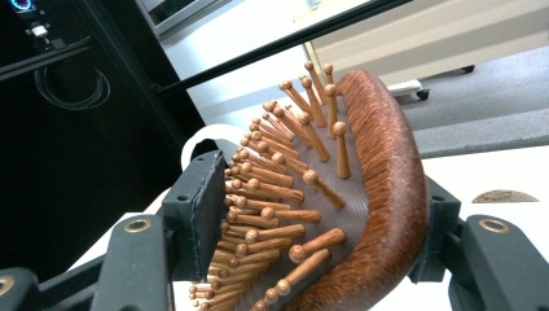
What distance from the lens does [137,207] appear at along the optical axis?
142.5cm

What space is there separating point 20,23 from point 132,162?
0.68m

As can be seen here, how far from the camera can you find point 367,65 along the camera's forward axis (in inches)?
47.45

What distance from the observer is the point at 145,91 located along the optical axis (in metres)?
1.32

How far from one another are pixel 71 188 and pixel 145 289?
143.8cm

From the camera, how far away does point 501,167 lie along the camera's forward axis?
27.4 centimetres

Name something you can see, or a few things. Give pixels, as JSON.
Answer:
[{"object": "brush", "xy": [336, 214]}]

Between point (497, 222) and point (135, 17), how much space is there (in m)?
1.46

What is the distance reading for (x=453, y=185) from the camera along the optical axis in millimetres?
279

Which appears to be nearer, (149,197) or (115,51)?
(115,51)

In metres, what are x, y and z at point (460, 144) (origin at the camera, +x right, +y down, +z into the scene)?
(0.807, -0.047, 1.209)

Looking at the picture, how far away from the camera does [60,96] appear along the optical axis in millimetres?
1188

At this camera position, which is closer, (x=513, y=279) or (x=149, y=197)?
(x=513, y=279)

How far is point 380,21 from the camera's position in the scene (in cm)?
108.2

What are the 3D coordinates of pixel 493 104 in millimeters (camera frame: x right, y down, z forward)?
(1049, -243, 1329)

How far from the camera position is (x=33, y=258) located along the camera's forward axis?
108.5 centimetres

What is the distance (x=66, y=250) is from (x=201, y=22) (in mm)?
1167

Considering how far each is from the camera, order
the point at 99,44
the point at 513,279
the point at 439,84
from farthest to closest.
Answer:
the point at 439,84, the point at 99,44, the point at 513,279
